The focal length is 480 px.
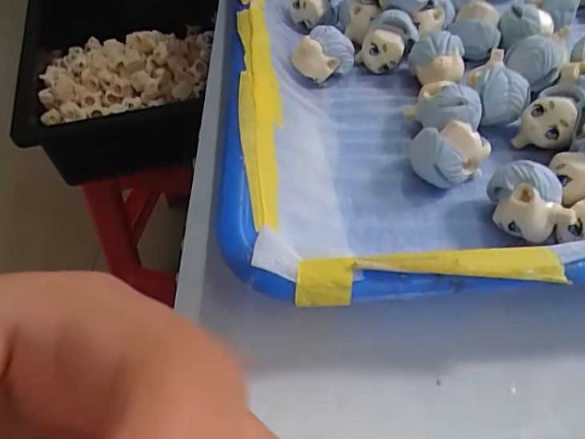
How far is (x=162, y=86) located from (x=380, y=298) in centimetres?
41.0

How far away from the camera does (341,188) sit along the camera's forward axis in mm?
187

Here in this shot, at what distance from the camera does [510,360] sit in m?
0.148

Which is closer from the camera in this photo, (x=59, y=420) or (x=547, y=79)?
(x=59, y=420)

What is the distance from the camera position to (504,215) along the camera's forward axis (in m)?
0.166

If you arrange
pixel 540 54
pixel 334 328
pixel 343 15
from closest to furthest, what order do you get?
pixel 334 328 < pixel 540 54 < pixel 343 15

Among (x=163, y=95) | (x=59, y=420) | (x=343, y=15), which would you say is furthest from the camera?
(x=163, y=95)

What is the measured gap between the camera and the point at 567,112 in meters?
0.182

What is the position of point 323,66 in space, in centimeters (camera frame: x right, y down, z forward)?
(1.4, -6.9, 21.6)

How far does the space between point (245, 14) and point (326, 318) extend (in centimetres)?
15.2

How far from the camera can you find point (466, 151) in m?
0.173

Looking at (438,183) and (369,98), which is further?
(369,98)

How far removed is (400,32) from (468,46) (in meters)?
0.032

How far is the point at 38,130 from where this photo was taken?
0.474 metres

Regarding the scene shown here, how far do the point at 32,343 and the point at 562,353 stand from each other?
146 mm

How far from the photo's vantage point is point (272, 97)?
0.184m

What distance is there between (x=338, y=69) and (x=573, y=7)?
0.121 m

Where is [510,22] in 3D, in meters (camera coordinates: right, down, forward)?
(0.102, -0.092, 0.225)

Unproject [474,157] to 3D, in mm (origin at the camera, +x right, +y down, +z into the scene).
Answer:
(66, -23, 175)

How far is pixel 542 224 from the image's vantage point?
160 millimetres

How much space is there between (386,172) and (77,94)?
1.413 feet

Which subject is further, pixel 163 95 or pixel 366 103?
pixel 163 95

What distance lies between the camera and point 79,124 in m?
0.472
